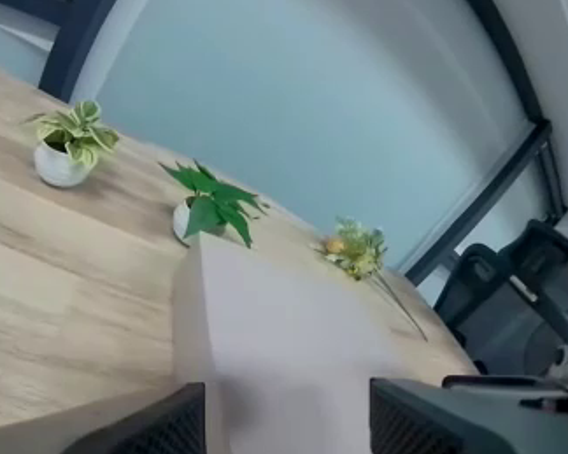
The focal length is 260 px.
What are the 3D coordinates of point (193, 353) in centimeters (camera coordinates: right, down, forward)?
(-5.6, 7.7, 14.7)

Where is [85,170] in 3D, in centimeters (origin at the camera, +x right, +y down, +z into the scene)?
(-19.9, -6.0, 22.9)

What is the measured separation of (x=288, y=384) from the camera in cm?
13.8

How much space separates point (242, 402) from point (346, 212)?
39.98 inches

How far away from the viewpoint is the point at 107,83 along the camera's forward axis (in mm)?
668

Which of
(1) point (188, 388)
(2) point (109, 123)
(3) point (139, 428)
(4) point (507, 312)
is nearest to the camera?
(3) point (139, 428)

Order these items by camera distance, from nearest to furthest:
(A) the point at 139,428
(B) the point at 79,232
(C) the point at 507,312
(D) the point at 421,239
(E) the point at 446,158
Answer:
1. (A) the point at 139,428
2. (B) the point at 79,232
3. (C) the point at 507,312
4. (E) the point at 446,158
5. (D) the point at 421,239

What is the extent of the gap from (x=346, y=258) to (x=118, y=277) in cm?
42.2

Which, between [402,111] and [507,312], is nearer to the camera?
[507,312]

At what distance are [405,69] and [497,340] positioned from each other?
0.925 meters

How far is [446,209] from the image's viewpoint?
3.875 feet

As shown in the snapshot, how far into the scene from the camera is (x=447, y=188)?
3.676 ft

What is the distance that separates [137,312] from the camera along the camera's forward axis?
0.182 m

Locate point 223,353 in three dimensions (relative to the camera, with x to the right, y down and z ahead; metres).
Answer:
(-0.033, 0.068, 0.132)

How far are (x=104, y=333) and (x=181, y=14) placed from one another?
2.784 feet

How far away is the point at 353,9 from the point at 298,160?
0.533 metres

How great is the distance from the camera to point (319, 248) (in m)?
0.539

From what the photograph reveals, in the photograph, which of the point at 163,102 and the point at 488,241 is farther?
the point at 488,241

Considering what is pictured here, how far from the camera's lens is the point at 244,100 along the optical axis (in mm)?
794

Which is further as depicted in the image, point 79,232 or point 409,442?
point 79,232

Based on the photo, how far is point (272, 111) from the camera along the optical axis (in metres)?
0.827

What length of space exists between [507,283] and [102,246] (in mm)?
858

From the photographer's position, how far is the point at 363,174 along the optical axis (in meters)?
1.006
